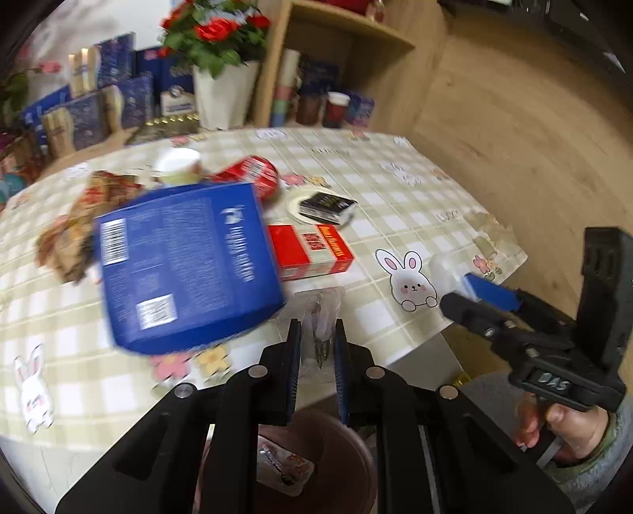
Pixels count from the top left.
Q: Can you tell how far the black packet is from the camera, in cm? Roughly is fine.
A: 30 cm
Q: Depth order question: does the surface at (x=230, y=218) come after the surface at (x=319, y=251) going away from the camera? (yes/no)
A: no
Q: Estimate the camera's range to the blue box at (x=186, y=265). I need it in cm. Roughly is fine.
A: 17 cm
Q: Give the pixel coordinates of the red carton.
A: (x=313, y=251)
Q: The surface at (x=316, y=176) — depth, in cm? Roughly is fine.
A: 40 cm
